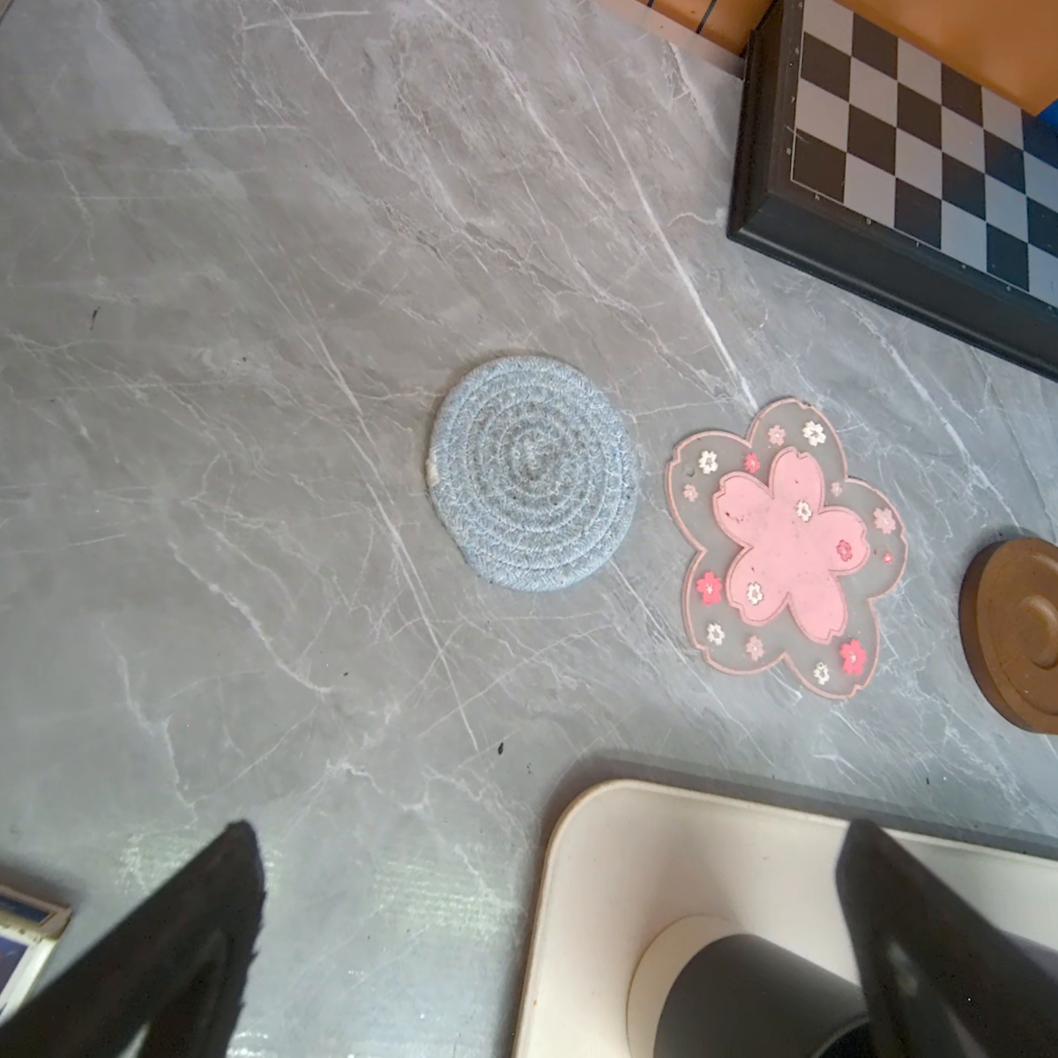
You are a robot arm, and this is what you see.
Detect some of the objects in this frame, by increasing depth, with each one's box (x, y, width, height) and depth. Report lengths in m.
- black cup: [632, 933, 241, 125]; 0.202 m
- grey woven coaster: [427, 356, 210, 235]; 0.283 m
- pink flower coaster: [667, 399, 240, 300]; 0.323 m

